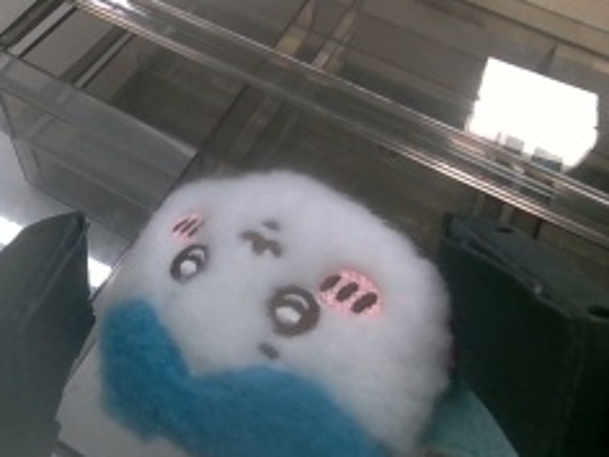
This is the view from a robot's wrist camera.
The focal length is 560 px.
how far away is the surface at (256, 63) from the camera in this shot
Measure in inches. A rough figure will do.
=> 5
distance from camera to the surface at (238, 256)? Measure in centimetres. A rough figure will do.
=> 8
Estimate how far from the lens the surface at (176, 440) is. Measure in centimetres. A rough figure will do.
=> 7
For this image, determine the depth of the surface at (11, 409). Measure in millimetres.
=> 65
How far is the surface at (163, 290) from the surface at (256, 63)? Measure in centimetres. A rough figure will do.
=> 6
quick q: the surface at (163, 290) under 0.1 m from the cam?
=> yes
